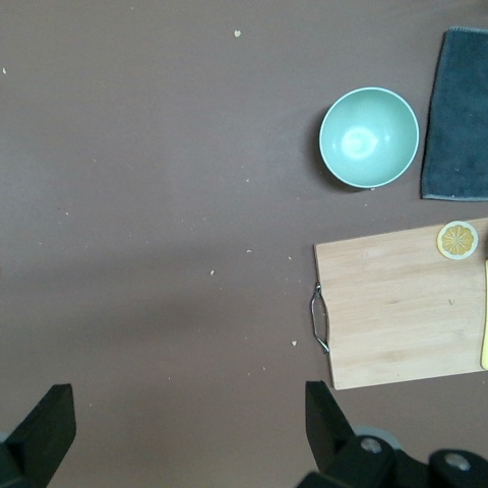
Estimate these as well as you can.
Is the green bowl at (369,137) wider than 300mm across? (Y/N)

N

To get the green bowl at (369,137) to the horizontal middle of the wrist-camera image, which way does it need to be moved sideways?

left

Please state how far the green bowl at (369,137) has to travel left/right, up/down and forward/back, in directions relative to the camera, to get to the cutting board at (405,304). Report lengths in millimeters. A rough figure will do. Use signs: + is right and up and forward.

(+66, -247, +29)

